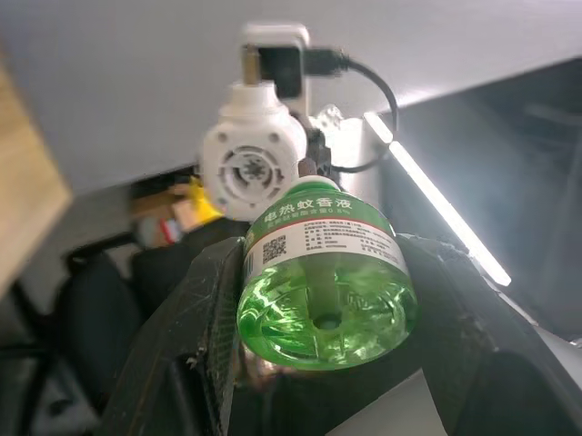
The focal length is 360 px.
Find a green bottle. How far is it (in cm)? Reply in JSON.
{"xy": [328, 300], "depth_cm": 7.9}
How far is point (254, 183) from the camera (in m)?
0.182
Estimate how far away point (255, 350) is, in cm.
9.0
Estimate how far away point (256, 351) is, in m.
0.091
